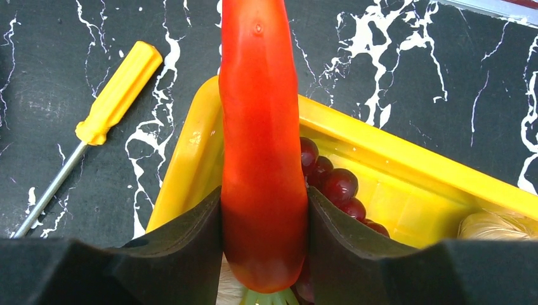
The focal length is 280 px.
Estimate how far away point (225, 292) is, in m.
0.146
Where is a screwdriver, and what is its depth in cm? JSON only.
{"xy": [108, 108], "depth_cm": 15.8}
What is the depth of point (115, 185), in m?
0.176
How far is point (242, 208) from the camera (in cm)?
10.7
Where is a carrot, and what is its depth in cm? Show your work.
Position in the image: (264, 146)
Endpoints: (224, 147), (300, 145)
Size in pixels = √((300 − 224)² + (147 − 145)²) = 76 px
Physical size ≈ 2.9 cm
Distance from the camera = focal length × physical size / size in pixels = 280 × 2.9 / 76 = 10.7 cm
